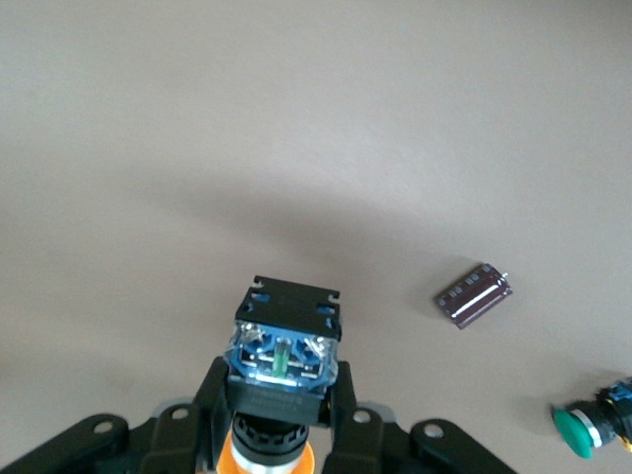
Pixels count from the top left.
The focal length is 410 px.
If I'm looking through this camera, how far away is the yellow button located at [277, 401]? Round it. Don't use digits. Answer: Fourteen centimetres.
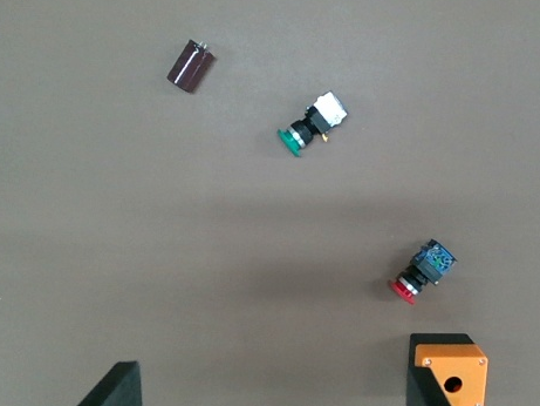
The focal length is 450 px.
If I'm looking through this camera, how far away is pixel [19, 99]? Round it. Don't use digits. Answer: Fifty-six centimetres.
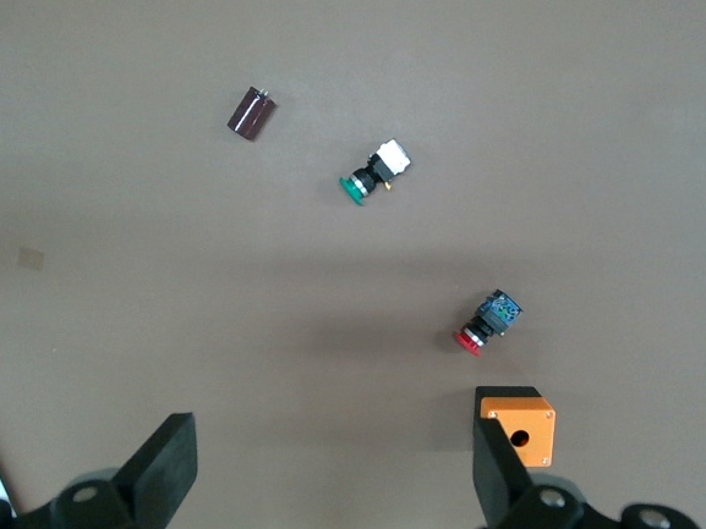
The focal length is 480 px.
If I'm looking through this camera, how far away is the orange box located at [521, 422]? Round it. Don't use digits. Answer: Fifty-four centimetres.
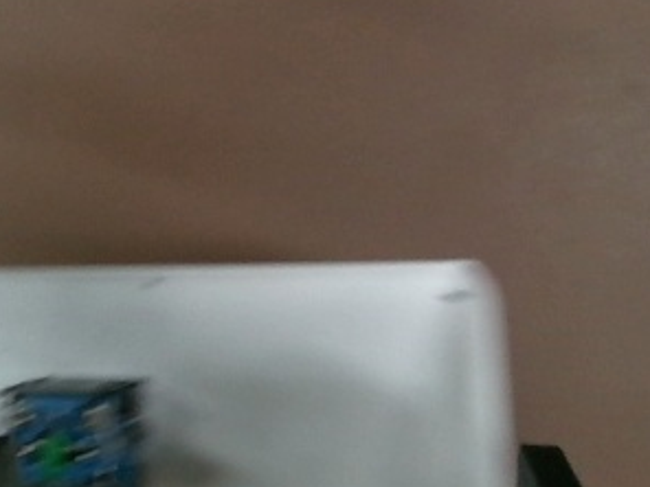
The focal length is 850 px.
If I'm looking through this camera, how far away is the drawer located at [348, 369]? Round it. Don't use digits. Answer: Twenty-six centimetres.
